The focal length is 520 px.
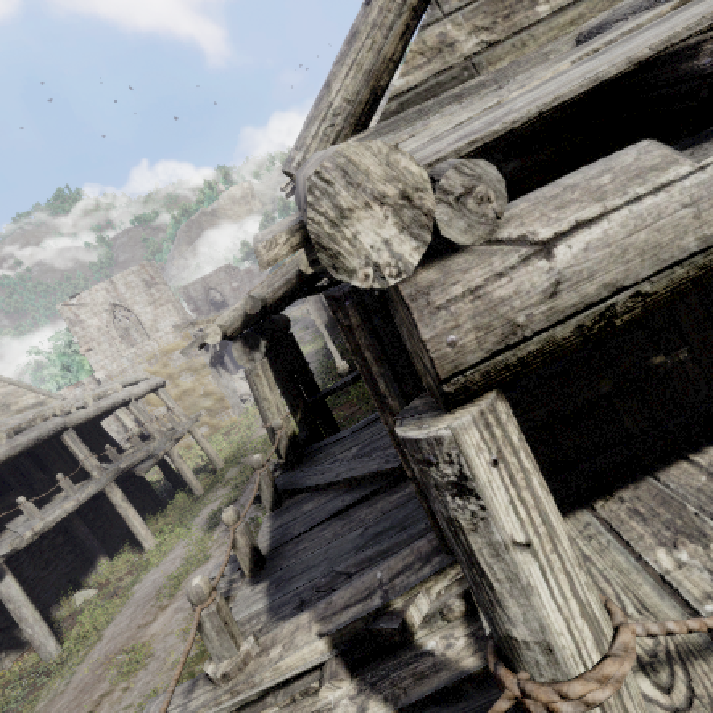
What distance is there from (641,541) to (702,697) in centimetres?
106

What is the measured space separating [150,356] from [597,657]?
33.4m

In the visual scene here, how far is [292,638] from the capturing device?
13.2 feet

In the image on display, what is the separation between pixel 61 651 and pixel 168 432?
32.0 feet

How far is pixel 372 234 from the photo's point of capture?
63.9 inches

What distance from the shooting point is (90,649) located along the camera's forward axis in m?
11.0

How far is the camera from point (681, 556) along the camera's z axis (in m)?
2.94

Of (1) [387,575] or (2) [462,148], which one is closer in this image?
(2) [462,148]

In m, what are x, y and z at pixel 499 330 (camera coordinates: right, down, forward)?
(0.46, -0.08, 1.62)

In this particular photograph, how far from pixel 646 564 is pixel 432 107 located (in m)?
3.31

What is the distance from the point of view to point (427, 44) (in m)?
3.94

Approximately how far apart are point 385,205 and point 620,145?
3.07 meters

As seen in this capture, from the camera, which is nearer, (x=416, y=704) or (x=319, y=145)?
(x=416, y=704)

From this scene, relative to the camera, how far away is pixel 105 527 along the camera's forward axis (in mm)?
18904

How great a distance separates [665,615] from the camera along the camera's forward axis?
2.66 m

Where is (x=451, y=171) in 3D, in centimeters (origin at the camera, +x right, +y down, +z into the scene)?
(30, -58, 161)

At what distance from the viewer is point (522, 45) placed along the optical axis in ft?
12.9

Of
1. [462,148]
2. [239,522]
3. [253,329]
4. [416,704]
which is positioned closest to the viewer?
[462,148]

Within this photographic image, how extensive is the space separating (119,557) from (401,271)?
784 inches

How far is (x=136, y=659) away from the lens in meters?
9.55

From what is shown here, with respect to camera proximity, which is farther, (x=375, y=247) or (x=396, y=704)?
(x=396, y=704)

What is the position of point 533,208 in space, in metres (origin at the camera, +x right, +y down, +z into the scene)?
(0.61, -0.51, 1.73)

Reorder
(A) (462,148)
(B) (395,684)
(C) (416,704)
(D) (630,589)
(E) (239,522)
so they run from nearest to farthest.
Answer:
(A) (462,148)
(D) (630,589)
(C) (416,704)
(B) (395,684)
(E) (239,522)
